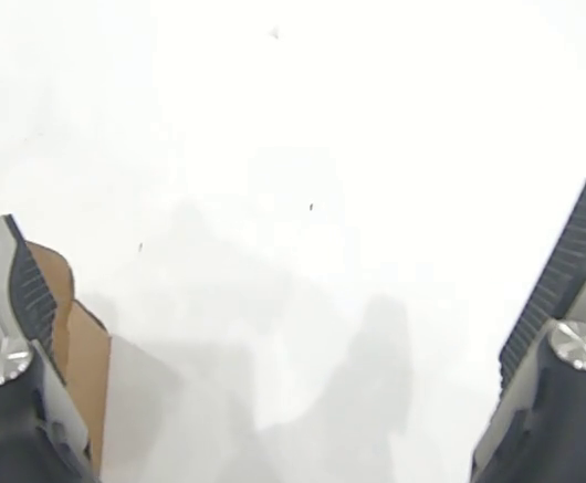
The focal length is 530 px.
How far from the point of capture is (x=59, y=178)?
0.234 m

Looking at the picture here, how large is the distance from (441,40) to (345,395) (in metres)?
0.204

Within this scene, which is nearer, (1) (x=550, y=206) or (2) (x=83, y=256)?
(2) (x=83, y=256)

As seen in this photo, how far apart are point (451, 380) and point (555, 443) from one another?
0.543 feet

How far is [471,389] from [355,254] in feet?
0.236

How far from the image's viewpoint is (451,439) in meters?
0.218

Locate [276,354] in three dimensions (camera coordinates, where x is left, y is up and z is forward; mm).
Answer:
(4, -45, 220)

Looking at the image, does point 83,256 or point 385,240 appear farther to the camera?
point 385,240

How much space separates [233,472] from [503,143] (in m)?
0.204

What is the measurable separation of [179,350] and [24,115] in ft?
0.446

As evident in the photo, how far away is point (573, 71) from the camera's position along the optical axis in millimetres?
303

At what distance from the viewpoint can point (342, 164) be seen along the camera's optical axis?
258mm

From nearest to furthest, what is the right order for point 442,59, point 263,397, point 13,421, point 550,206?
1. point 13,421
2. point 263,397
3. point 550,206
4. point 442,59

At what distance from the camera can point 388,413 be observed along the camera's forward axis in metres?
0.218

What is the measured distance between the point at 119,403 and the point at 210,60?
0.172 metres

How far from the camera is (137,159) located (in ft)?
0.799

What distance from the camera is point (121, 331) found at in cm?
21.4

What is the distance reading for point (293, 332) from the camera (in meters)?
0.224

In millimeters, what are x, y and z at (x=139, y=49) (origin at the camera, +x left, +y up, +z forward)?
(77, 101, 267)

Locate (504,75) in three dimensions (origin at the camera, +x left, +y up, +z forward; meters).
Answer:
(-0.122, 0.093, 0.295)

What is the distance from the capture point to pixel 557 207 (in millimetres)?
266

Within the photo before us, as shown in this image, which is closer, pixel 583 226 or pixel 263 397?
pixel 583 226

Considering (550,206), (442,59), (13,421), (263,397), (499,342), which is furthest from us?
(442,59)
